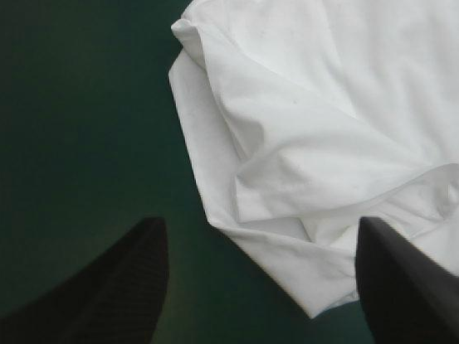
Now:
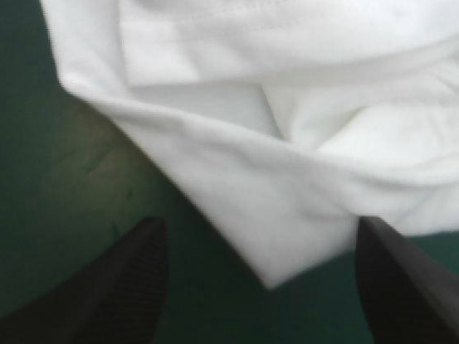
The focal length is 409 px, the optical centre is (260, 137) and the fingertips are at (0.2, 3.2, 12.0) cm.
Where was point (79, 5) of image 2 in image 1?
[214, 186]
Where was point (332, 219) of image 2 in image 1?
[338, 278]
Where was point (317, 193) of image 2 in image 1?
[330, 266]
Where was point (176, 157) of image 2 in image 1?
[263, 253]
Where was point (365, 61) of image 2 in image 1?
[344, 207]
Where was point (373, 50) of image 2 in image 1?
[346, 202]
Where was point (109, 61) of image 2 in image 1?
[228, 211]
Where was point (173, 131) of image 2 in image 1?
[261, 241]
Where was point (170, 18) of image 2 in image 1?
[258, 192]
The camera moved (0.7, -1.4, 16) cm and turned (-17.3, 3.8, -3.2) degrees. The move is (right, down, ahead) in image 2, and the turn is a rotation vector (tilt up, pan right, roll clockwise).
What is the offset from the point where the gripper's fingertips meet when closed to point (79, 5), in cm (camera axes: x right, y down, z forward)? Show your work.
Same point in image 1: (214, 186)
Lens distortion: small
Without the rotation = (214, 186) rotated by (17.3, -3.8, 3.2) degrees = (186, 58)
Disparity in x = 186 - 79 = 107 px
Pixels from centre = 186 - 260 = -74 px
Depth = (focal length * move right - pixels from centre * move ahead) / disparity = (409 * 0.7 - (-74) * 16) / 107 = (286.3 - (-1184)) / 107 = 1470.3 / 107 = 13.7 cm
Right of the camera = (x - centre x) * depth / focal length = (79 - 260) * 13.7 / 409 = -6.1 cm
Down from the camera = (y - centre y) * depth / focal length = (5 - 137) * 13.7 / 409 = -4.4 cm
Offset = (right, down, depth) - fingertips = (-6.1, -4.4, 13.7) - (0.2, 3.2, 12.0) = (-6.3, -7.6, 1.7) cm
Between the fingers? no
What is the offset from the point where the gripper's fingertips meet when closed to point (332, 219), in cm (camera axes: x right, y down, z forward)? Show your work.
Same point in image 1: (338, 278)
Lens distortion: small
Without the rotation = (338, 278) rotated by (17.3, -3.8, 3.2) degrees = (302, 152)
Disparity in y = 152 - 219 = -67 px
Pixels from centre = 152 - 137 = 15 px
Depth = (focal length * move down - pixels from centre * move ahead) / disparity = (409 * (-1.4) - 15 * 16) / (-67) = (-572.6 - 240) / (-67) = -812.6 / (-67) = 12.1 cm
Right of the camera = (x - centre x) * depth / focal length = (332 - 260) * 12.1 / 409 = 2.1 cm
Down from the camera = (y - centre y) * depth / focal length = (219 - 137) * 12.1 / 409 = 2.4 cm
Offset = (right, down, depth) - fingertips = (2.1, 2.4, 12.1) - (0.2, 3.2, 12.0) = (1.9, -0.8, 0.1) cm
Between the fingers? yes
